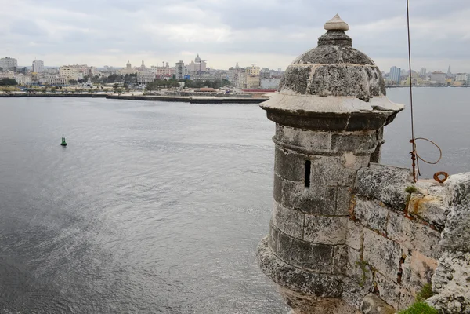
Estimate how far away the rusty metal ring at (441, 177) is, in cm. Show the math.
Endpoints: (433, 176), (448, 176)
Real size ≈ 11.5 cm
Size in the image = 448 - 433 = 15 px
Focal length ≈ 400 px
Distance = focal length · real size / size in the image = 400 · 11.5 / 15 = 306.7 cm
